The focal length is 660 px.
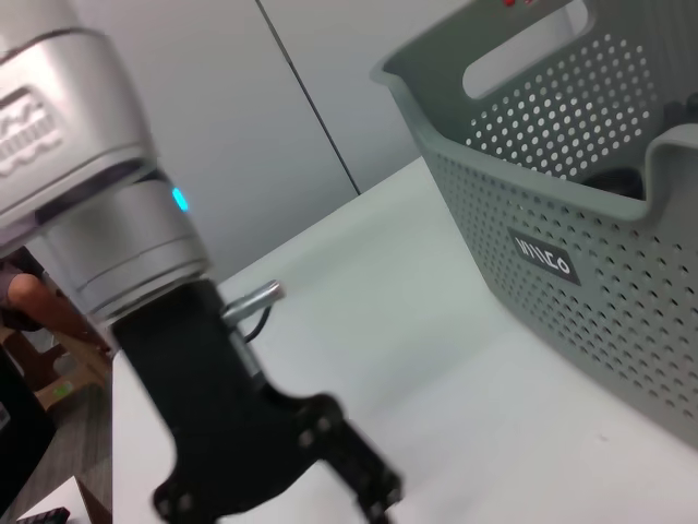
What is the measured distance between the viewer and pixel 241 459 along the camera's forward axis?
294mm

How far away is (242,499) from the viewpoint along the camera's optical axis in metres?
0.295

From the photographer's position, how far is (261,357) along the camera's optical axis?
60.4 centimetres

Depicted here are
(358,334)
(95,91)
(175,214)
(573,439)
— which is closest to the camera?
(95,91)

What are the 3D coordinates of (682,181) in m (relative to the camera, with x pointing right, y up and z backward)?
(0.103, 0.026, -0.211)

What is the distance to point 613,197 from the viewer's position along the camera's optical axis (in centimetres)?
25.9

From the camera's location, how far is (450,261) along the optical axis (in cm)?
58.3

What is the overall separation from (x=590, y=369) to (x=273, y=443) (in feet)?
0.642

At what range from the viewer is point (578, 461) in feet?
1.176

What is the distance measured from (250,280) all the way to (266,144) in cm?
17.3

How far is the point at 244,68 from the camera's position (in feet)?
2.520

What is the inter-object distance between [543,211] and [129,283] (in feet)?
0.634

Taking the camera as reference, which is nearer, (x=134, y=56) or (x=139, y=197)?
(x=139, y=197)

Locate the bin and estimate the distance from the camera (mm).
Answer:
(589, 239), 293 mm

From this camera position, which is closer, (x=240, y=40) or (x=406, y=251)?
(x=406, y=251)

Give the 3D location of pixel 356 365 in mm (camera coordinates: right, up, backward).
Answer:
(0, -79, -524)

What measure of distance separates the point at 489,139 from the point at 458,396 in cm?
19.6

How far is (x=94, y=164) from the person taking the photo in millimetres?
258
